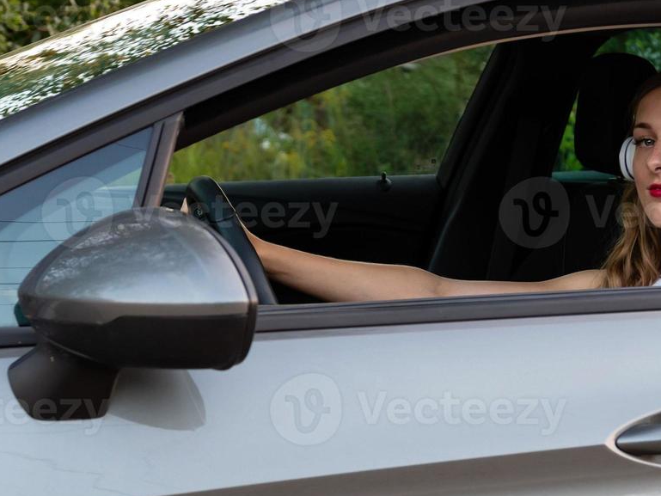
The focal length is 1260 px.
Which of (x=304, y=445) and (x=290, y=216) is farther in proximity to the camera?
(x=290, y=216)

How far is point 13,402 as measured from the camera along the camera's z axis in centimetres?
158

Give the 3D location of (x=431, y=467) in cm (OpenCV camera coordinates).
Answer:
(13, 28, 161)

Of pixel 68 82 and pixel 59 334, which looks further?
pixel 68 82

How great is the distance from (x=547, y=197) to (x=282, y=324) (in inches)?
71.7

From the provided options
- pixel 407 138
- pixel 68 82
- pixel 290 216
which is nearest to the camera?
pixel 68 82

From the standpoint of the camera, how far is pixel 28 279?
1.52 m

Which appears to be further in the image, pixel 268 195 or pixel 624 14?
pixel 268 195

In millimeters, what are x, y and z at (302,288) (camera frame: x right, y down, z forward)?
(-56, 81, 2515)

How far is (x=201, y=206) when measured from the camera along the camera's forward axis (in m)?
2.26

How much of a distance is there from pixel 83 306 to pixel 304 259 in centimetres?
110

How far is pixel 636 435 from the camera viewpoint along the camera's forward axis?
165cm

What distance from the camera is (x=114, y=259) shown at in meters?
1.49

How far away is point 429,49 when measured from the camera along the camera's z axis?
6.47 feet

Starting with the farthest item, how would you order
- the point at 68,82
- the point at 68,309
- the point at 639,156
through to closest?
1. the point at 639,156
2. the point at 68,82
3. the point at 68,309

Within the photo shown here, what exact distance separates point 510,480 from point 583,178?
1990 mm

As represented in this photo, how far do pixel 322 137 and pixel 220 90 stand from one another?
6522 millimetres

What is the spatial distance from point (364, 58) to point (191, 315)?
2.01ft

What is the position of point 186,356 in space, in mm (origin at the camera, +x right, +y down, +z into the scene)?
(-170, 127, 1486)

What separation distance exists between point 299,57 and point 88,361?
0.51 metres

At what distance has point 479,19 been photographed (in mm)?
1930

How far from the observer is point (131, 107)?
5.49 feet

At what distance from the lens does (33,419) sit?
5.16ft
